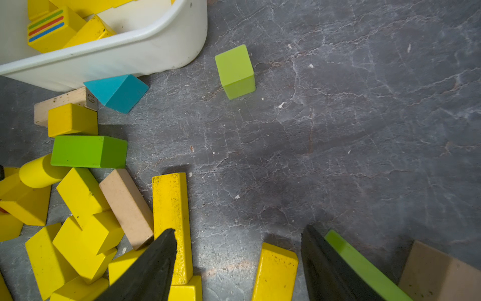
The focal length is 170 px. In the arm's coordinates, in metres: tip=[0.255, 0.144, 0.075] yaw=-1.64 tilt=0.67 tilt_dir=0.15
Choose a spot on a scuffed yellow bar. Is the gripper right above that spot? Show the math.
Scuffed yellow bar: pixel (275, 273)
Where the gripper would land: (249, 217)
Gap right in the image ≈ 0.023 m
Gap up in the image ≈ -0.038 m
Image right, in the arm's axes = (cos(yaw), sin(yaw)) = (cos(-1.64), sin(-1.64)) = (-0.069, -0.998)
Image up, in the arm's axes = (-sin(yaw), cos(yaw)) = (0.998, -0.069)
Move = gap right × image right + gap up × image up = 0.023 × (-0.069, -0.998) + (-0.038) × (0.998, -0.069) = (-0.040, -0.020) m
Goal = tip + move = (0.255, 0.144) + (-0.040, -0.020) = (0.215, 0.124) m
Distance to move = √((-0.040)² + (-0.020)²) = 0.045 m
Lined up (within 0.02 m)? 0.045 ≥ 0.02, so no
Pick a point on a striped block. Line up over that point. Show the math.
Striped block: pixel (52, 28)
Where the gripper would land: (249, 217)
Gap right in the image ≈ -0.225 m
Gap up in the image ≈ 0.192 m
Image right, in the arm's axes = (cos(yaw), sin(yaw)) = (cos(-1.64), sin(-1.64)) = (-0.069, -0.998)
Image up, in the arm's axes = (-sin(yaw), cos(yaw)) = (0.998, -0.069)
Move = gap right × image right + gap up × image up = -0.225 × (-0.069, -0.998) + 0.192 × (0.998, -0.069) = (0.207, 0.211) m
Goal = tip + move = (0.255, 0.144) + (0.207, 0.211) = (0.462, 0.355) m
Distance to move = √(0.207² + 0.211²) = 0.296 m
Lined up before the move (within 0.02 m)? 0.296 ≥ 0.02, so no
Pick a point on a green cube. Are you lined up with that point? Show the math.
Green cube: pixel (235, 71)
Where the gripper would land: (249, 217)
Gap right in the image ≈ -0.007 m
Gap up in the image ≈ 0.120 m
Image right, in the arm's axes = (cos(yaw), sin(yaw)) = (cos(-1.64), sin(-1.64)) = (-0.069, -0.998)
Image up, in the arm's axes = (-sin(yaw), cos(yaw)) = (0.998, -0.069)
Move = gap right × image right + gap up × image up = -0.007 × (-0.069, -0.998) + 0.120 × (0.998, -0.069) = (0.120, -0.001) m
Goal = tip + move = (0.255, 0.144) + (0.120, -0.001) = (0.375, 0.143) m
Distance to move = √(0.120² + (-0.001)²) = 0.120 m
Lined up (within 0.02 m)? 0.120 ≥ 0.02, so no
